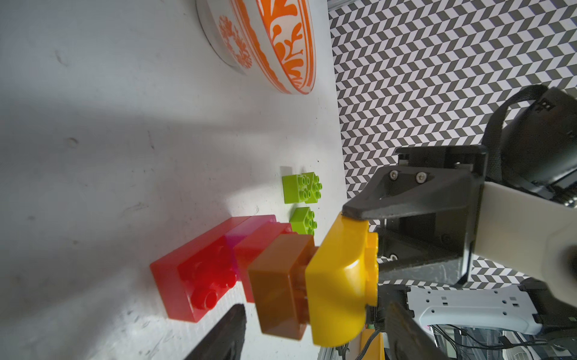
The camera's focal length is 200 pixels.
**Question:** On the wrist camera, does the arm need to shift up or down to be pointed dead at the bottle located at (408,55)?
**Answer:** not visible

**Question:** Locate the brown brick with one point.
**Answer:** (278,293)

